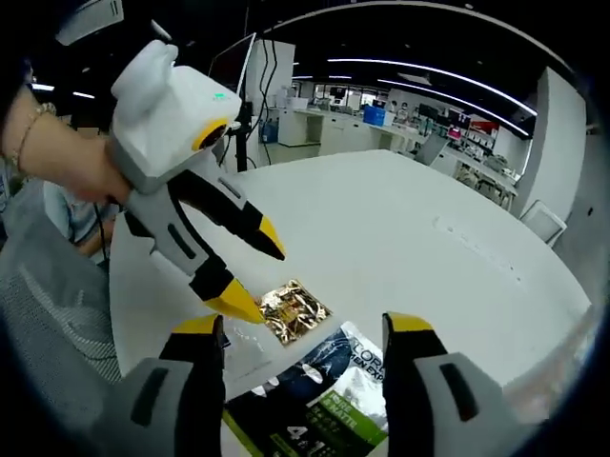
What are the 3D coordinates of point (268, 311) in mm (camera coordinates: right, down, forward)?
(-36, 89, 199)

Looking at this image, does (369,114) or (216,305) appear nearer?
(216,305)

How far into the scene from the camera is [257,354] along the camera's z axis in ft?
0.517

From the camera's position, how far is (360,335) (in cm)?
17.9

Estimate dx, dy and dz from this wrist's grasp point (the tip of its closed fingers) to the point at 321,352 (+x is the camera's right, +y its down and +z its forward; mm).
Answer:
(7, 62, 34)

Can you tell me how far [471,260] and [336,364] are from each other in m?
0.325

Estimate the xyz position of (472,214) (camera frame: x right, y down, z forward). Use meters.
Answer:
(0.510, -0.041, 0.441)

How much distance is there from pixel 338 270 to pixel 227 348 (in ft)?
0.542

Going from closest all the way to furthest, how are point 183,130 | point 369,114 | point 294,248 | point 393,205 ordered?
point 183,130, point 294,248, point 393,205, point 369,114

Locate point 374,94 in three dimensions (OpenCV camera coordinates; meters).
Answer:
(2.077, -3.883, 4.610)

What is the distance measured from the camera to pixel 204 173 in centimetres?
14.2

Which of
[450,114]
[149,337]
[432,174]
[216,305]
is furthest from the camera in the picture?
[450,114]

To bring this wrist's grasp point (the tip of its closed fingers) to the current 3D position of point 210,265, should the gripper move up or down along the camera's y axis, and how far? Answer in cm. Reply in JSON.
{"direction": "up", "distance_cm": 3.1}

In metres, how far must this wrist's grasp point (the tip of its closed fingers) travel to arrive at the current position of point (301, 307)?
0.085

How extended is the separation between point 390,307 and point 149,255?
0.344 metres

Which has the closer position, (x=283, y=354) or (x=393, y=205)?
(x=283, y=354)

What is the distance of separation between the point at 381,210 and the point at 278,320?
12.07 inches

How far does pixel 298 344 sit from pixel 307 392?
0.170 feet

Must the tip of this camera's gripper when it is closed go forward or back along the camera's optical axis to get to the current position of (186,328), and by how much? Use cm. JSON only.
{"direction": "back", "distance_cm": 4.7}

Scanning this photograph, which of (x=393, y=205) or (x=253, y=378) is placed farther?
(x=393, y=205)

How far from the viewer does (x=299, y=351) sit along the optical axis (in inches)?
6.47

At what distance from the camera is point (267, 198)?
39.8cm

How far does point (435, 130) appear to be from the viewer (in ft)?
11.984

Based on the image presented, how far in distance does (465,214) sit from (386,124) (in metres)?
2.568

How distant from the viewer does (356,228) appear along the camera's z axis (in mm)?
337

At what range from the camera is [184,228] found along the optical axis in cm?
11.2

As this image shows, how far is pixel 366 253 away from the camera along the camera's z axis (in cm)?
28.4
